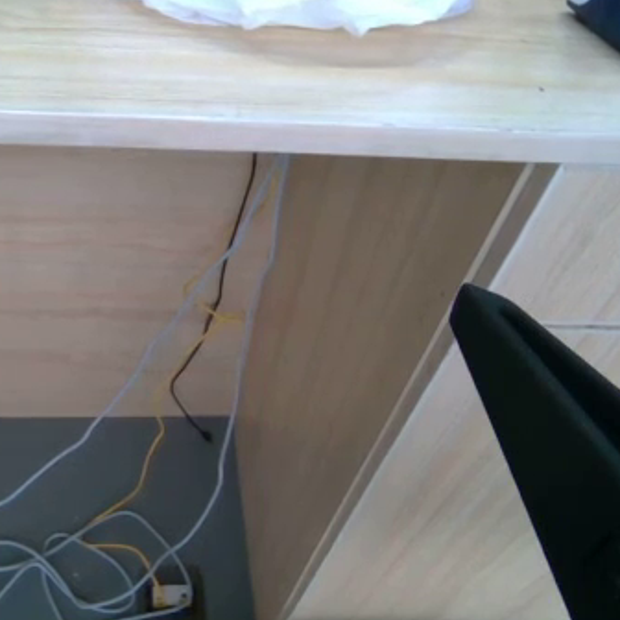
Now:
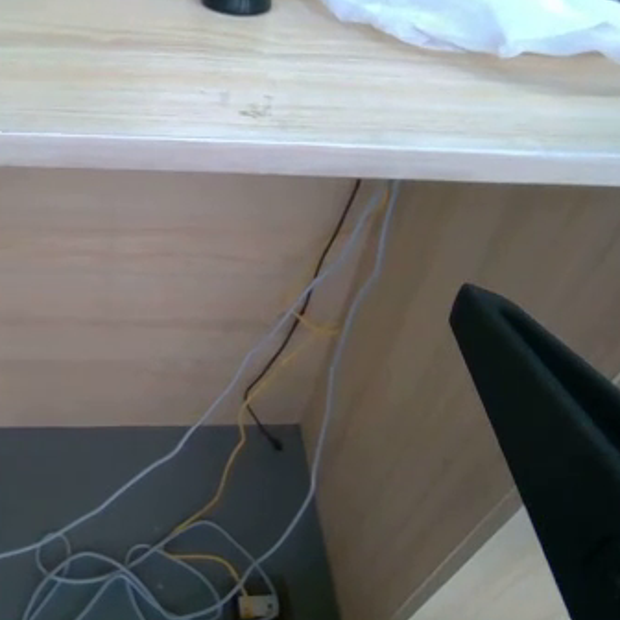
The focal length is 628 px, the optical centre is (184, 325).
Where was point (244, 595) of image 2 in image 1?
[156, 584]
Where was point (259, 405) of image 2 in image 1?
[186, 397]
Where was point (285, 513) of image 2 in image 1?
[207, 504]
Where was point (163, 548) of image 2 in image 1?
[81, 538]
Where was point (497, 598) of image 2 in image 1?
[375, 584]
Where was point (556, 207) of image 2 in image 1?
[390, 189]
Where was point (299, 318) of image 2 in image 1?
[215, 308]
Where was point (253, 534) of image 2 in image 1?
[173, 524]
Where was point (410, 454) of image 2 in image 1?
[298, 441]
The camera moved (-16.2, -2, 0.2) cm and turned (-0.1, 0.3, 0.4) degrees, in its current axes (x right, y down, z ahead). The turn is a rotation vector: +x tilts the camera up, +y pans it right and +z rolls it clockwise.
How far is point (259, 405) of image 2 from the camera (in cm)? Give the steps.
Same point in image 1: (186, 397)
Lens distortion: small
With the camera's turn undone = (186, 397) rotated by (0.1, -0.3, -0.4) degrees = (183, 396)
Disparity in x = 183 - 259 = -76 px
Pixels from centre = 183 - 184 = -1 px
Depth = (focal length * move right - pixels from centre * move ahead) / disparity = (628 * (-16.2) - (-1) * 0.2) / (-76) = (-10173.6 - (-0.2)) / (-76) = -10173.4 / (-76) = 133.9 cm
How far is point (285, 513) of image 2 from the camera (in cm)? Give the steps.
Same point in image 1: (207, 504)
Lens distortion: small
With the camera's turn undone = (207, 504) rotated by (0.1, -0.3, -0.4) degrees = (205, 503)
Disparity in x = 205 - 285 = -80 px
Pixels from centre = 205 - 184 = 21 px
Depth = (focal length * move right - pixels from centre * move ahead) / disparity = (628 * (-16.2) - 21 * 0.2) / (-80) = (-10173.6 - 4.2) / (-80) = -10177.8 / (-80) = 127.2 cm
